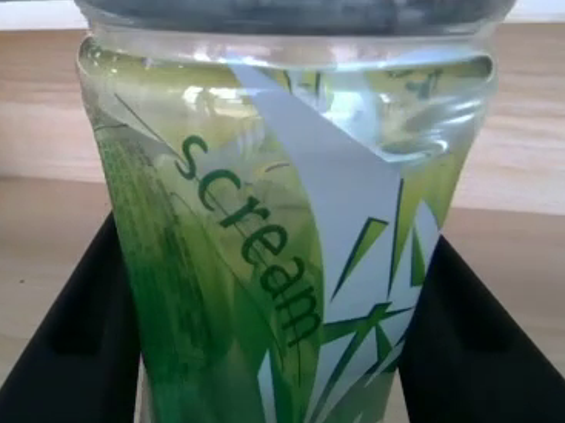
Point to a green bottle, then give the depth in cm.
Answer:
(284, 253), 7 centimetres
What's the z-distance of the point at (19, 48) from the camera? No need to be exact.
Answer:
about 45 centimetres
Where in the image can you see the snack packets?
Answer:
I can't find the snack packets in this picture.
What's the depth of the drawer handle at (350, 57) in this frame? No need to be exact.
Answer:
I don't see a drawer handle.
